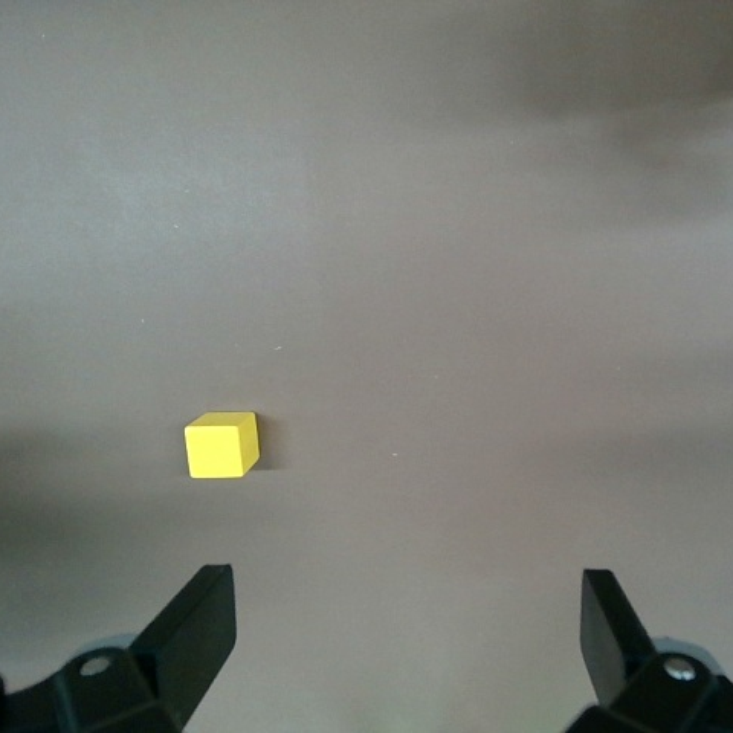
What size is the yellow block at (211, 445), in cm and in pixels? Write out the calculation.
True span ≈ 6.6 cm
Edge pixels: (185, 447), (259, 444)
Apparent span = √((259 - 185)² + (447 - 444)²) = 74 px
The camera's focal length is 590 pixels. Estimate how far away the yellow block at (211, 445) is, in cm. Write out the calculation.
Depth = focal length × true span / apparent span = 590 × 6.6 / 74 = 52.6 cm
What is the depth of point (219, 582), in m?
0.143
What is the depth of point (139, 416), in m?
0.575
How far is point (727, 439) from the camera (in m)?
0.575
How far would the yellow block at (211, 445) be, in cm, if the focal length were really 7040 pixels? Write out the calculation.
Depth = focal length × true span / apparent span = 7040 × 6.6 / 74 = 627.9 cm
